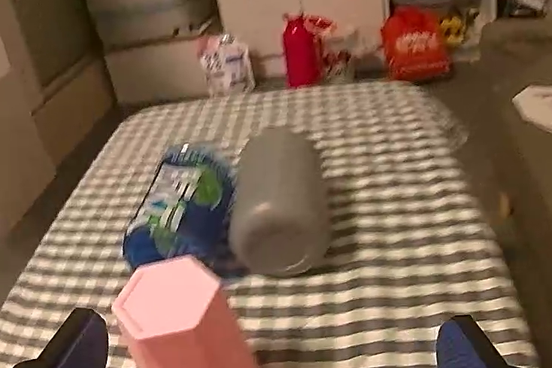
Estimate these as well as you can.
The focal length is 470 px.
For a person standing opposite the camera and facing it, which side of the grey bottle near column 280, row 210 is the cup near column 192, row 352 on from their point of view, right or left? Return JSON.
=> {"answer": "right"}
Moving straight from the camera at a steady speed, which of the grey bottle near column 280, row 210 or the cup near column 192, row 352 would be reached later? Return JSON.
=> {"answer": "the grey bottle"}
If a curtain were drawn across the photo starting from the left edge, would the blue packet near column 180, row 202 be hidden before the centre is? Return JSON.
=> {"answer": "yes"}
Seen from the reverse side of a transparent slide of this photo, which side of the grey bottle near column 280, row 210 is the cup near column 192, row 352 on: left or right? Return JSON.
=> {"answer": "right"}
Suppose the grey bottle near column 280, row 210 and the cup near column 192, row 352 were aligned directly in front of the lens, one behind the other. Which would be hidden, the grey bottle near column 280, row 210 or the cup near column 192, row 352? Return JSON.
=> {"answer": "the grey bottle"}
